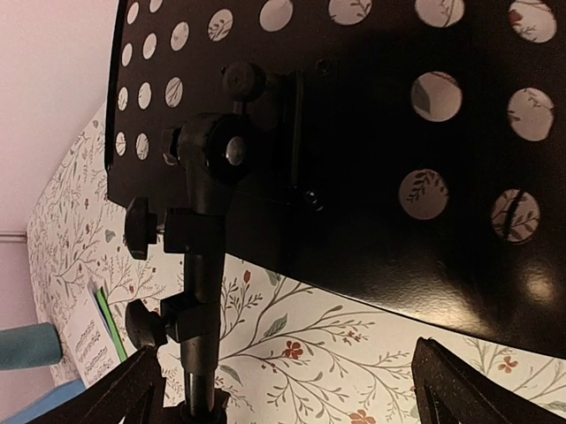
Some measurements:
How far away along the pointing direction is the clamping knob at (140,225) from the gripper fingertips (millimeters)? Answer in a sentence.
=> Moving straight along its axis, the tool tip reaches the level of the clamping knob at (140,225) after 42 millimeters.
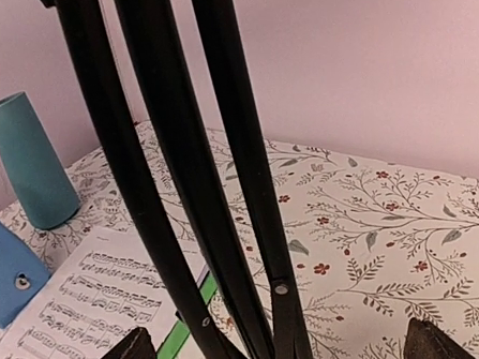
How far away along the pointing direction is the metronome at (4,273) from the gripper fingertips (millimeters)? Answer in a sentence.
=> Moving straight along its axis, the tool tip reaches the level of the metronome at (4,273) after 191 millimeters.
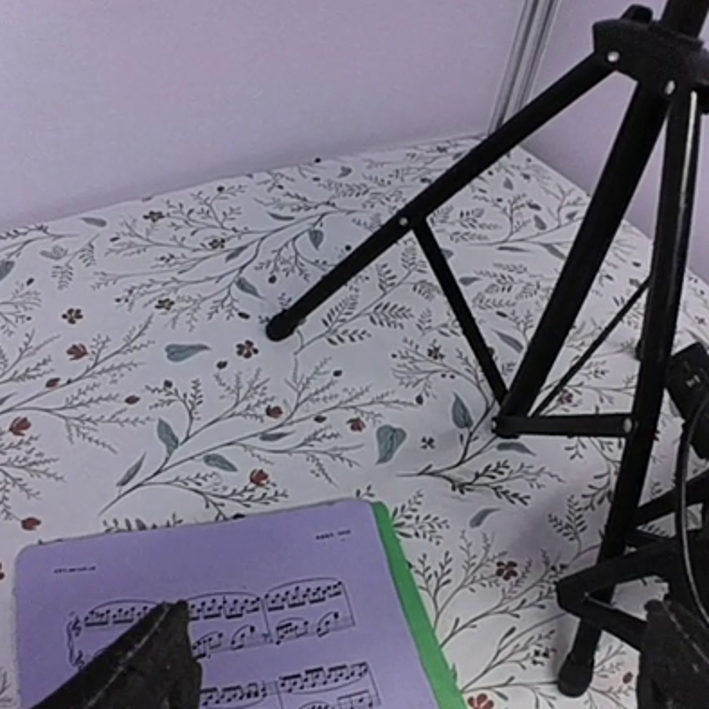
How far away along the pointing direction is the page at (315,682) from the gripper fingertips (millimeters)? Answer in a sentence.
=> Moving straight along its axis, the tool tip reaches the level of the page at (315,682) after 108 millimeters.
